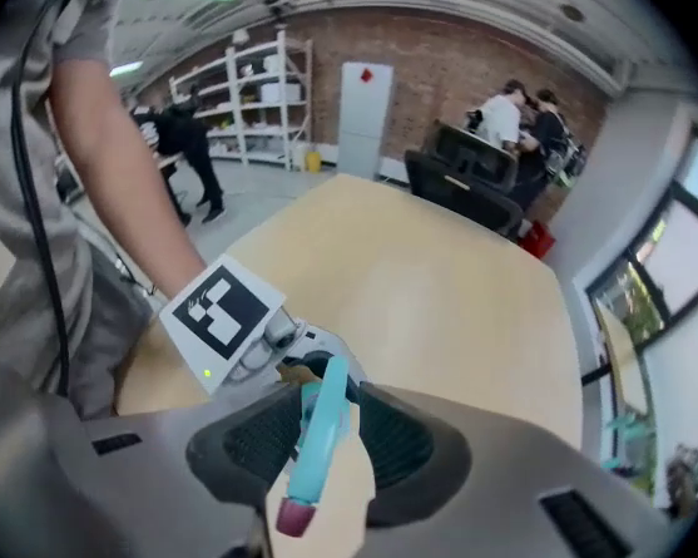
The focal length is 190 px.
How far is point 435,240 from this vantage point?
54.5 cm

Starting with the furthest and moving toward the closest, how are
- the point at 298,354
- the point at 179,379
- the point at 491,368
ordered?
the point at 491,368 > the point at 179,379 > the point at 298,354

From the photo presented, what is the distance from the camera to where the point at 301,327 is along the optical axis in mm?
174

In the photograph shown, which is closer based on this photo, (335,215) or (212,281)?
(212,281)

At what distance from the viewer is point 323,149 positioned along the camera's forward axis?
2782mm

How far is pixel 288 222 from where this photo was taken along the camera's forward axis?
19.31 inches

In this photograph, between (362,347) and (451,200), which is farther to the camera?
(451,200)

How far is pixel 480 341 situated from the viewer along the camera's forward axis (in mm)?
350

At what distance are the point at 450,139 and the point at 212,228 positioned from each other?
2.060 m

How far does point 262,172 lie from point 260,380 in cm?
325.2

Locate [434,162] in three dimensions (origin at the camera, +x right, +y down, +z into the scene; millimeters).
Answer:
(326, -439, 641)

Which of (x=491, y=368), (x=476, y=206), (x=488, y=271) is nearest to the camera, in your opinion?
(x=491, y=368)

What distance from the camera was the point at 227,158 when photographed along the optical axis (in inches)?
115.89

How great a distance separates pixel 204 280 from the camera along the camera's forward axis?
0.118 metres

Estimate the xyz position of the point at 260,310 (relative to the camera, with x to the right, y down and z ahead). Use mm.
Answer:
(-70, 24, 138)

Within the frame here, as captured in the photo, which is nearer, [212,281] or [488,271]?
[212,281]

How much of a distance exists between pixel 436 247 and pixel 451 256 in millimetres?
49

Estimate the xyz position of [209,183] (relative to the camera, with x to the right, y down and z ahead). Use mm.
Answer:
(-1369, -993, 1524)

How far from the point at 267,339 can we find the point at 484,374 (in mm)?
394

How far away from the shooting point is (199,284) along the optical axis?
0.375ft

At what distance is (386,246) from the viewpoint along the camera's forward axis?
0.488 metres

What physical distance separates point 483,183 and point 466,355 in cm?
61.5

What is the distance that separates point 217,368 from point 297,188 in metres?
2.610
